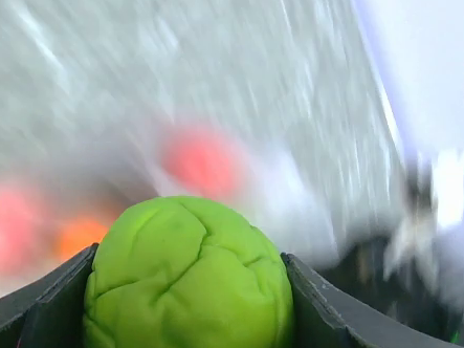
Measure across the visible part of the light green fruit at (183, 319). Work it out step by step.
Real span ≈ 5.7 cm
Endpoints: (84, 319), (292, 319)
Span in pixels = 292 − 84 = 208 px
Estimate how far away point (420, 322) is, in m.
0.282
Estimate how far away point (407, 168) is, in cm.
68.0
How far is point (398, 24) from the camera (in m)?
0.686
